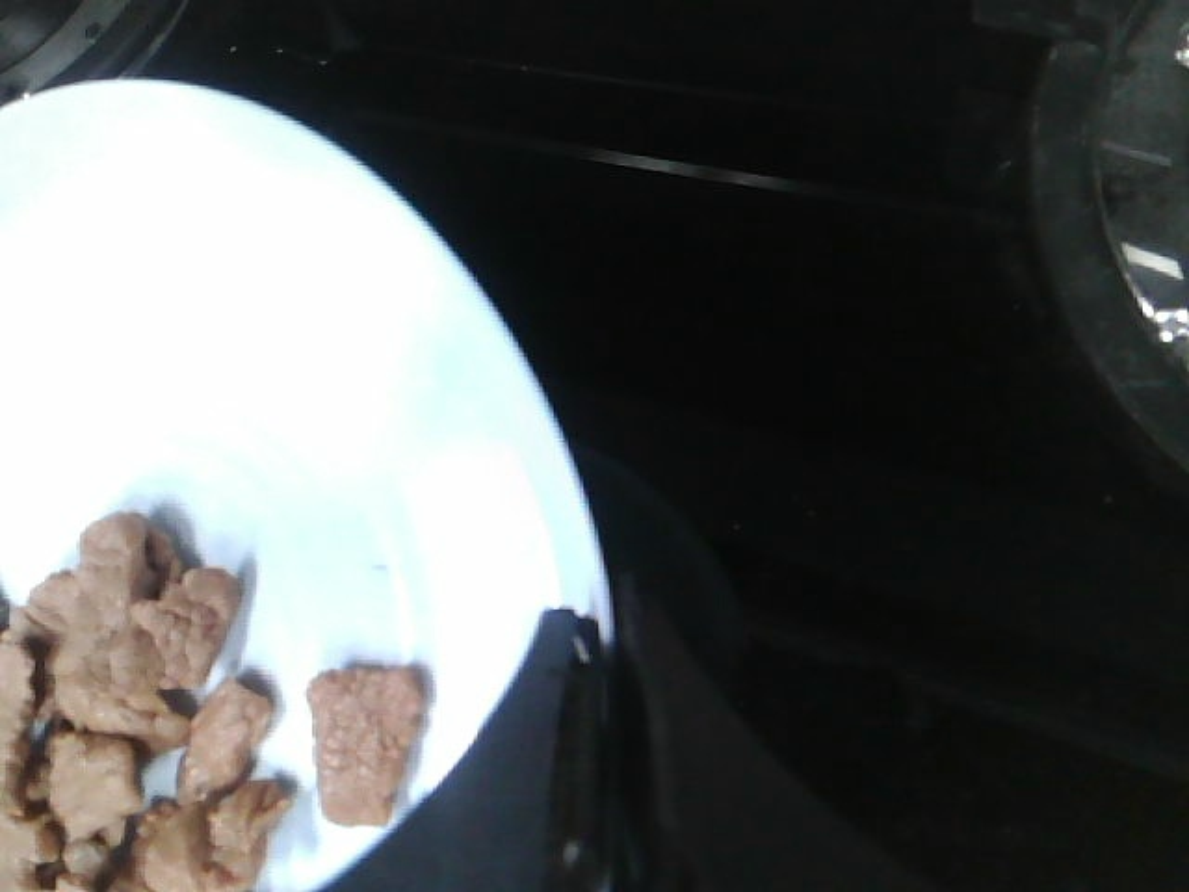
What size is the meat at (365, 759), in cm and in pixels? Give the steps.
Physical size: about 2.4 cm
Edges: (365, 668), (365, 824)
Apparent size = 824 - 668 = 156 px
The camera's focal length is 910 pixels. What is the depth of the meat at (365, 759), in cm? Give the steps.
Distance from the camera = focal length * physical size / apparent size = 910 * 2.4 / 156 = 14.0 cm
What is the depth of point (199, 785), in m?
0.152
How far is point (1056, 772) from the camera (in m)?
0.174
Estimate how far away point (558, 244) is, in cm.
23.2
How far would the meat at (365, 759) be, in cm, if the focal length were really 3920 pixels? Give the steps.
Distance from the camera = focal length * physical size / apparent size = 3920 * 2.4 / 156 = 60.3 cm
